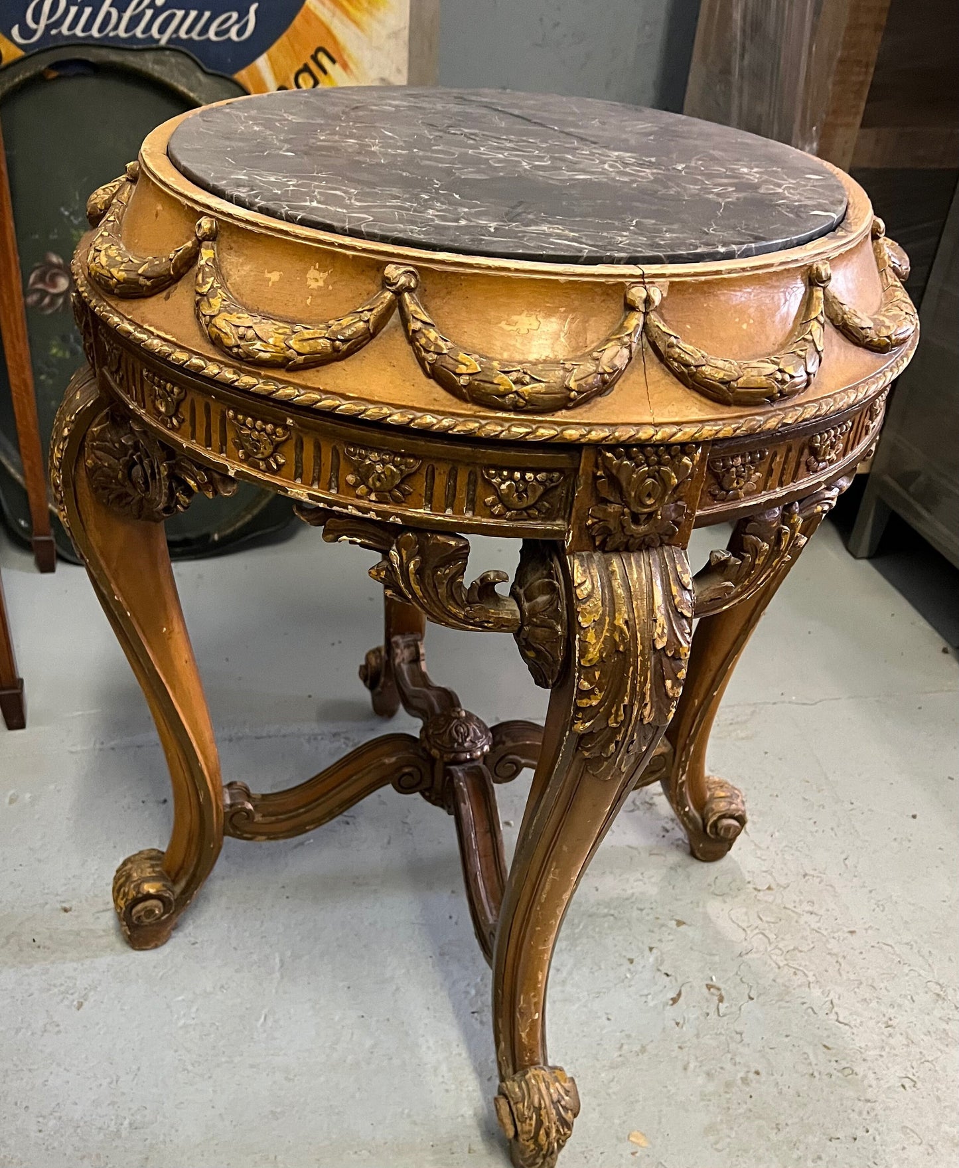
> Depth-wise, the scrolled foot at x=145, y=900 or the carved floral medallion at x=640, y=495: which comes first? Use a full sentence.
Of the scrolled foot at x=145, y=900 and the carved floral medallion at x=640, y=495, the lower depth value goes to the carved floral medallion.
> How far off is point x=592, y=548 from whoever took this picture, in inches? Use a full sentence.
Point x=592, y=548 lies at roughly 42.4 in from the camera.
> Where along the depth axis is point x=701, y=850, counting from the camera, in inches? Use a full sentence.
The range from the camera to point x=701, y=850 is 67.0 in.
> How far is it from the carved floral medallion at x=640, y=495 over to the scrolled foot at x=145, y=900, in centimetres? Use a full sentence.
The straight-line distance between the carved floral medallion at x=640, y=495 and the scrolled foot at x=145, y=900 is 71.4 cm.
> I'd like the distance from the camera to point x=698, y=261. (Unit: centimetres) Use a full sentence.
Seen from the camera, point x=698, y=261 lies at a depth of 105.0 cm.
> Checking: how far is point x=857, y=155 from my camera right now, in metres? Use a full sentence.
The distance between the lens and point x=857, y=155 is 1.951 m.
